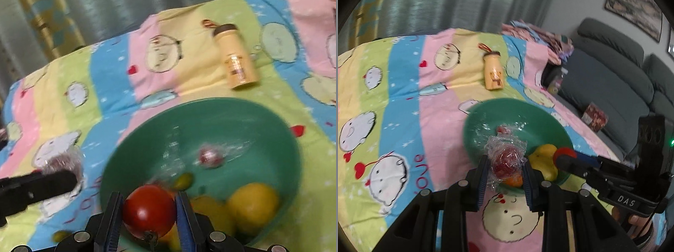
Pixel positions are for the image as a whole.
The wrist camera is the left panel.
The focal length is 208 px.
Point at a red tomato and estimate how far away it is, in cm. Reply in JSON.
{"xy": [148, 210], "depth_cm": 10.6}
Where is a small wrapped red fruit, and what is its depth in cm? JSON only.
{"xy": [210, 156], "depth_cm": 25.6}
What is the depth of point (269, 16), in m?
0.378
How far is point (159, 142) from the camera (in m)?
0.288
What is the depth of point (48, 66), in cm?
62.1
